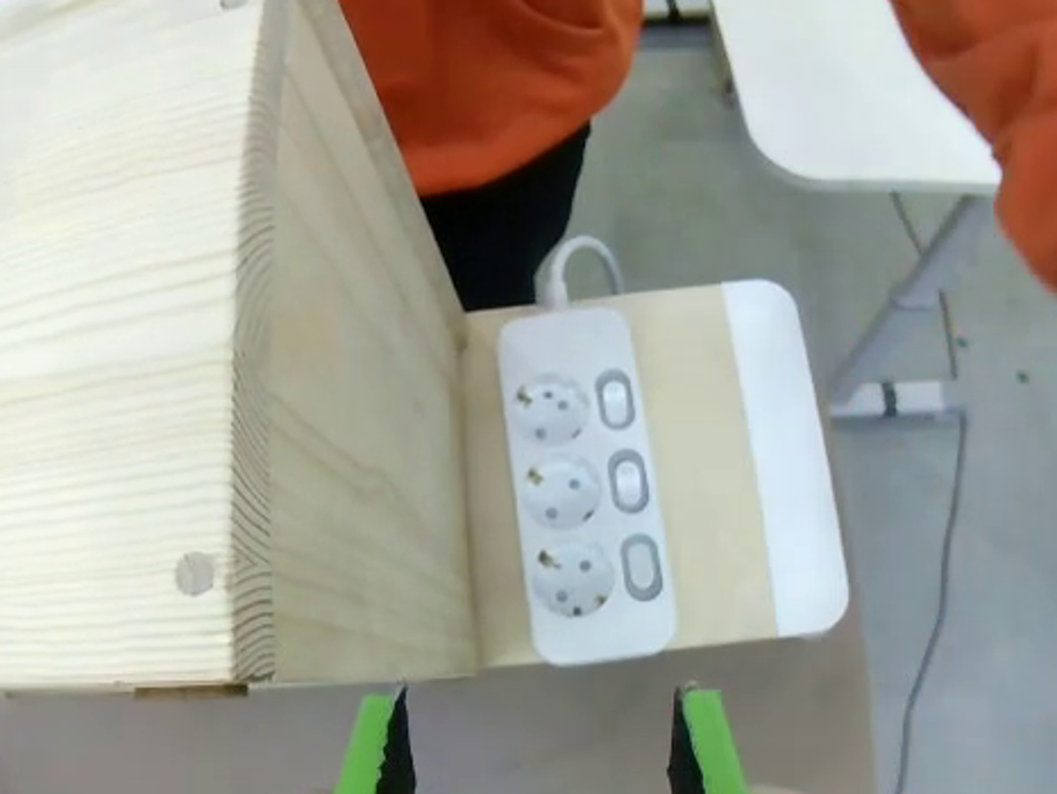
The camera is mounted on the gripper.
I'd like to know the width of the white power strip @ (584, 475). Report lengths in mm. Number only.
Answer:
68
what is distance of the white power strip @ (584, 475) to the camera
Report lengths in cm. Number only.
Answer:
39.6
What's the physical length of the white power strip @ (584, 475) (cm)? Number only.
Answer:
17.8
